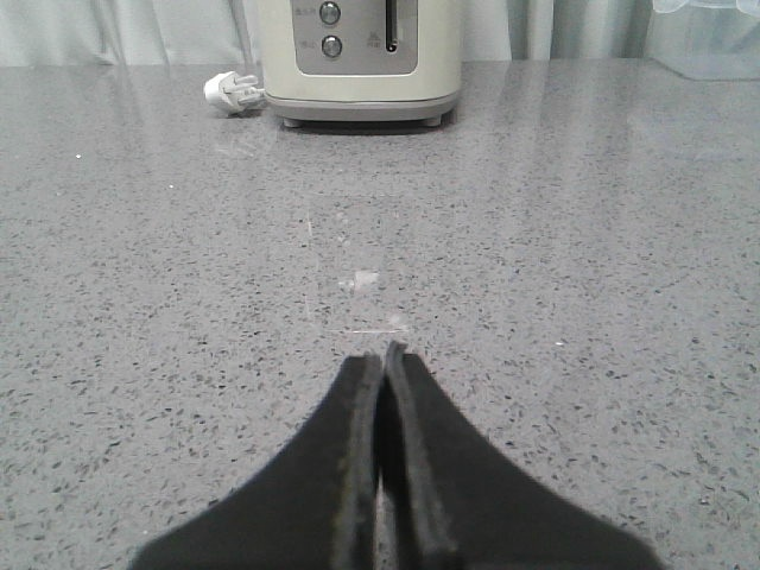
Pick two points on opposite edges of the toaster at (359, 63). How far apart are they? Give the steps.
True span: about 14.0 cm
Edges: (263, 63), (460, 63)
Apparent span = 460 - 263 = 197 px
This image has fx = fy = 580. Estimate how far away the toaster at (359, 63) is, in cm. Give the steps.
Depth = focal length * true span / apparent span = 580 * 14.0 / 197 = 41.2 cm
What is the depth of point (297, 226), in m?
0.31
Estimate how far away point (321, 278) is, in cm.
26.2
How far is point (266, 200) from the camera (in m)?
0.34
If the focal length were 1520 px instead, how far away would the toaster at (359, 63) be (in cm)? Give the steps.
Depth = focal length * true span / apparent span = 1520 * 14.0 / 197 = 108.0 cm
